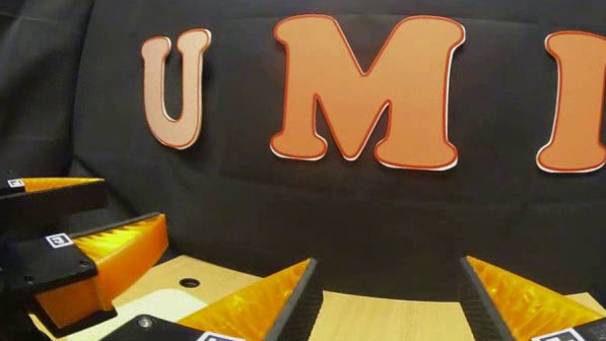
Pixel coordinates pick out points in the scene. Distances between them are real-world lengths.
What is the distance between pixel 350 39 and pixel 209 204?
498 mm

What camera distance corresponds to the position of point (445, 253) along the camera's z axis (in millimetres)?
555

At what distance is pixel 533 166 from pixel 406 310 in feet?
1.345

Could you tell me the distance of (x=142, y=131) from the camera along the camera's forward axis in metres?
0.753

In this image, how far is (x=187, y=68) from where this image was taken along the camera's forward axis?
0.661m

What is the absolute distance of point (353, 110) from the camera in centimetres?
53.8

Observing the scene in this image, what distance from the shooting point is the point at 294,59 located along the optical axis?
56.0cm

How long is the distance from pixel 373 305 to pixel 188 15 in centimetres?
82.6

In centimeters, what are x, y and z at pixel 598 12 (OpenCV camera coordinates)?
(51.0, -30.5, 32.7)

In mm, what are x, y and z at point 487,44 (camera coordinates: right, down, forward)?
(297, -232, 430)

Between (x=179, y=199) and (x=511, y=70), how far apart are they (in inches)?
30.28

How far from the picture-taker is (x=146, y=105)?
0.726 metres

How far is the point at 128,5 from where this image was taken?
0.718 meters

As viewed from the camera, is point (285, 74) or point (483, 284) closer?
point (483, 284)

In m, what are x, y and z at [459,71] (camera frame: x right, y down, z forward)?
(0.251, -0.181, 0.460)

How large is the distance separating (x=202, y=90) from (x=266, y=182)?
0.257m

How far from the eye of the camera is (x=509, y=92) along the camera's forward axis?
437 millimetres

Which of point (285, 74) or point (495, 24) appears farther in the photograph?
point (285, 74)

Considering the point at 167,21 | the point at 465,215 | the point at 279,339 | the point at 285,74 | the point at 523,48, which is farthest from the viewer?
the point at 167,21

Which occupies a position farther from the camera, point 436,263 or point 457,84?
point 436,263

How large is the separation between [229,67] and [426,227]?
0.518 meters

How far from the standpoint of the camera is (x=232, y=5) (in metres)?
0.597

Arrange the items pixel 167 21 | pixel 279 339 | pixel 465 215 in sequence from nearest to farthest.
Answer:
pixel 279 339, pixel 465 215, pixel 167 21
